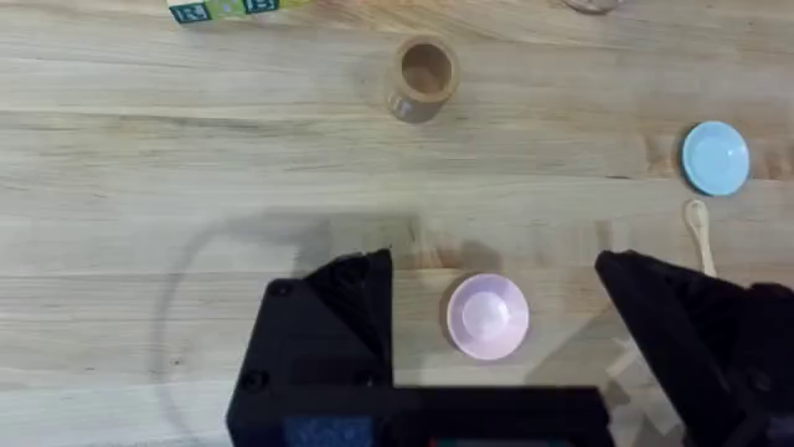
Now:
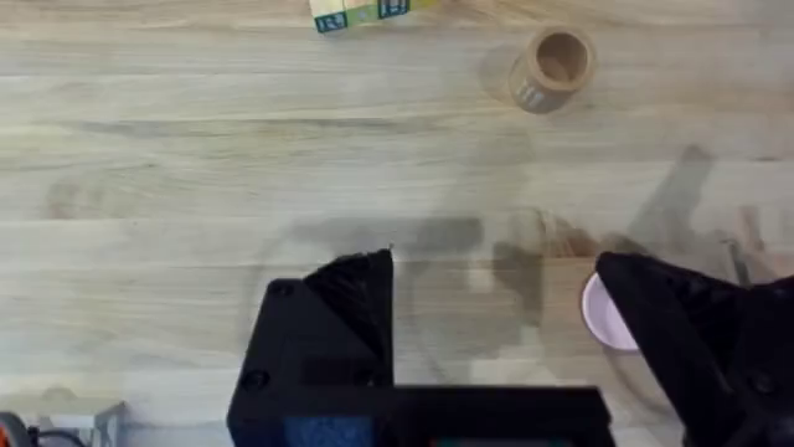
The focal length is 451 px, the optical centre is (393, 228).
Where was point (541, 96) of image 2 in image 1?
[408, 105]
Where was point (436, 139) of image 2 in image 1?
[305, 145]
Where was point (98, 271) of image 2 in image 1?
out of view
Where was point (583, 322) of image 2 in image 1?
[447, 332]
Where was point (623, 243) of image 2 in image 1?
[489, 256]
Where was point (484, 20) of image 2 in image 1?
[359, 24]
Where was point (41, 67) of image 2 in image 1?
out of view
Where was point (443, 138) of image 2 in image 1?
[313, 144]
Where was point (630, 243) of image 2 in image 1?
[496, 256]
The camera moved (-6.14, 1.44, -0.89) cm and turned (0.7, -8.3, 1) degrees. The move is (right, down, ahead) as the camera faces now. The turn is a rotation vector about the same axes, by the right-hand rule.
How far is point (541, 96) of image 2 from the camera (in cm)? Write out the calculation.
Same point in image 1: (408, 105)
Lens distortion: small
Without the rotation = (408, 105) rotated by (-0.7, 8.3, -1) degrees = (472, 108)
Shift in x = 472 − 541 = -69 px
Pixels from centre = 472 − 393 = 79 px
Depth = (focal length × move right − pixels from centre × move ahead) / shift = (451 × (-6.14) − 79 × (-0.89)) / (-69) = (-2769.14 − (-70.31)) / (-69) = -2698.83 / (-69) = 39.1 cm
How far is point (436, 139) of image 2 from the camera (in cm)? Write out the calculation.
Same point in image 1: (305, 145)
Lens distortion: small
Without the rotation = (305, 145) rotated by (-0.7, 8.3, -1) degrees = (370, 153)
Shift in x = 370 − 436 = -66 px
Pixels from centre = 370 − 393 = -23 px
Depth = (focal length × move right − pixels from centre × move ahead) / shift = (451 × (-6.14) − (-23) × (-0.89)) / (-66) = (-2769.14 − 20.47) / (-66) = -2789.61 / (-66) = 42.3 cm
